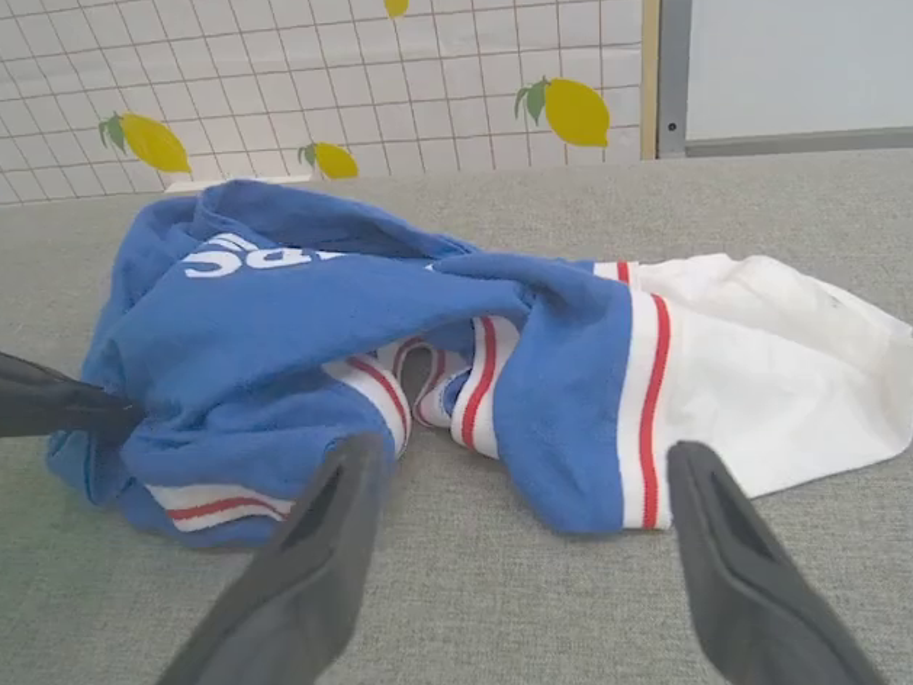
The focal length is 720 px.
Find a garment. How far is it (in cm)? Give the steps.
Location: (441, 334)
Endpoints: (91, 343), (879, 462)
Size in the image = sqrt((879 - 91)^2 + (462 - 343)^2) = 797 px
True size ≈ 27.4 cm
Depth = focal length * true size / size in the image = 720 * 27.4 / 797 = 24.8 cm
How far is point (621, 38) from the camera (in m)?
0.778
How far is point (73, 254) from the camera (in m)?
0.401
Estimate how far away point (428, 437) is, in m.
0.273
